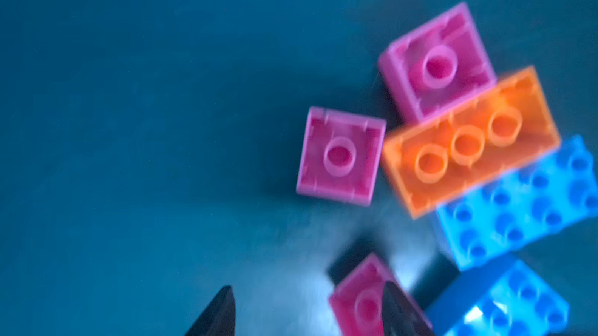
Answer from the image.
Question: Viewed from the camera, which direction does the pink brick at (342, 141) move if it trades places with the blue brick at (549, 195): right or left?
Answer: Right

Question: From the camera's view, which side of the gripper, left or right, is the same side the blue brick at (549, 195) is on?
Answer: Right

